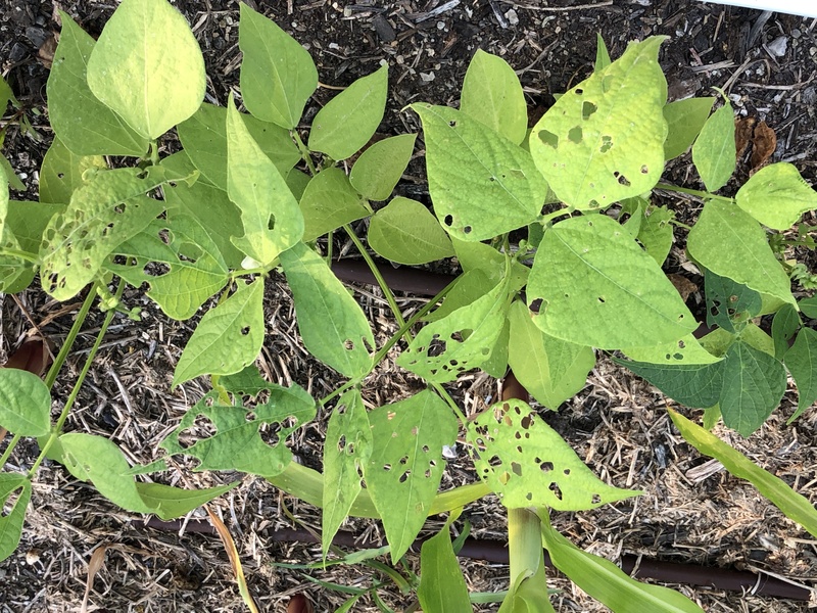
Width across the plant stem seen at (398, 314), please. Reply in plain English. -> Side to side, the width of the plant stem seen at (398, 314) is about 0.5 cm.
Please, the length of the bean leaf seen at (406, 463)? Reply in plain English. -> The longest measurement of the bean leaf seen at (406, 463) is around 9.9 cm.
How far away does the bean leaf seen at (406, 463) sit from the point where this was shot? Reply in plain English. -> The bean leaf seen at (406, 463) is at a depth of 48.0 cm.
